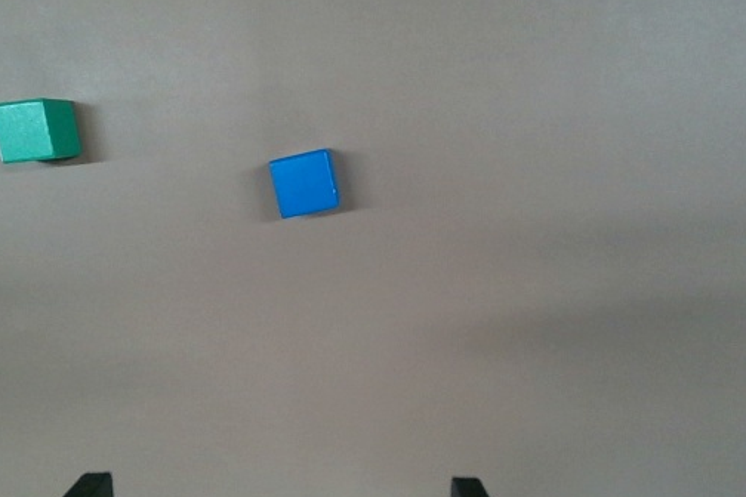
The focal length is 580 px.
Q1. With x counting up from the image's left edge, would assigning the green cube at column 34, row 130's x to the blue block at column 304, row 176 by mistake give an x that is too large or too small?
A1. too small

Q2. If a push sent the green cube at column 34, row 130 sliding toward the blue block at column 304, row 176, which direction would it head from the camera's viewpoint, left or right?
A2. right

